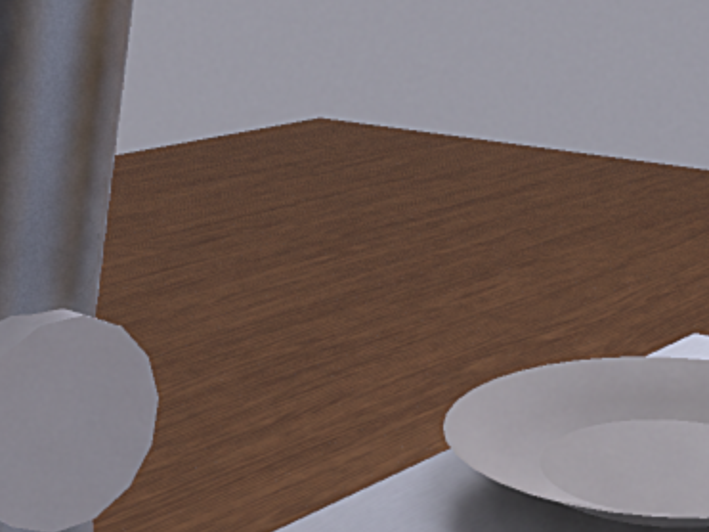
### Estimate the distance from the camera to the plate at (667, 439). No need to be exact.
78 centimeters

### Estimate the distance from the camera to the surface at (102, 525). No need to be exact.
278 centimeters

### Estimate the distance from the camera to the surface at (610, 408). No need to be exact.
81 centimeters

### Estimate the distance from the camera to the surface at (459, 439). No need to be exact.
74 centimeters

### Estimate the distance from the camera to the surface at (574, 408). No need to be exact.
81 centimeters

